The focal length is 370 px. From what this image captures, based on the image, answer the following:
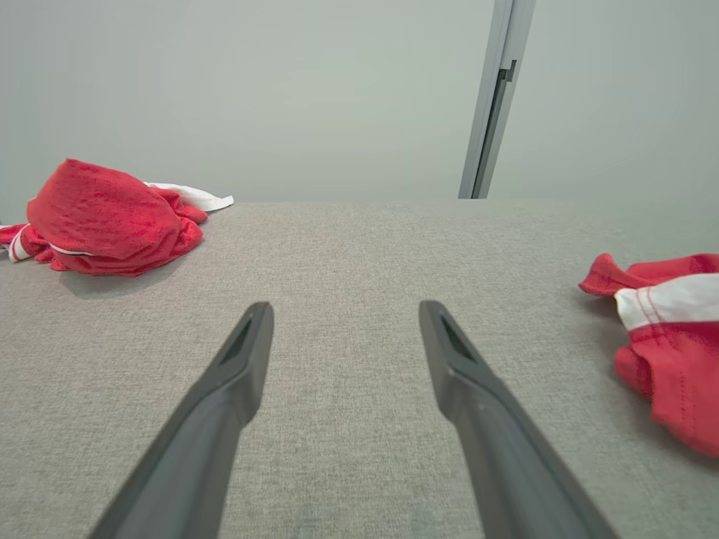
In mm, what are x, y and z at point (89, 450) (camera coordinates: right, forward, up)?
(-131, 174, -88)

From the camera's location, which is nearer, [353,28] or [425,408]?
[425,408]

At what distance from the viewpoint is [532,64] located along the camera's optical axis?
0.613 meters

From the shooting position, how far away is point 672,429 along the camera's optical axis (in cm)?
17.2

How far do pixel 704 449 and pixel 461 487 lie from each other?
0.378ft

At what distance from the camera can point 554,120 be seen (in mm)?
671

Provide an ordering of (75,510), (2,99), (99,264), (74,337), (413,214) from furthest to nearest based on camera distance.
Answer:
(2,99), (413,214), (99,264), (74,337), (75,510)

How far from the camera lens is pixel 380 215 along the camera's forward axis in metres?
0.399

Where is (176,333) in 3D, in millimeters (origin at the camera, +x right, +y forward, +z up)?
(-119, 237, -42)

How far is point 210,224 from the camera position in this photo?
0.374 meters

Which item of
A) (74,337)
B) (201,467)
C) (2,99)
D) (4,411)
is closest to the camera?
(201,467)

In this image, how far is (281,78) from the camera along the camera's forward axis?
0.583 m

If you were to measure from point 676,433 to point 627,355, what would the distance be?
0.044 meters

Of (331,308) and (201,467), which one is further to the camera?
(331,308)

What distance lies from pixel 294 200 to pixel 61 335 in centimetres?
50.3

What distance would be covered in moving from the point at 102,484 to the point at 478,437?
17.8 cm

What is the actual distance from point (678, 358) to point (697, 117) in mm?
772

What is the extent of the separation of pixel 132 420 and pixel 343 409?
0.355ft

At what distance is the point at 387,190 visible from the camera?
711mm

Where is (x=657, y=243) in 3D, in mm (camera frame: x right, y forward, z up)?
(287, 352, 25)

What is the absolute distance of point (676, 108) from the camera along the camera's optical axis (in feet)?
2.194

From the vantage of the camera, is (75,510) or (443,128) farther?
(443,128)

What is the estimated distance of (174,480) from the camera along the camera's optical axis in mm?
56
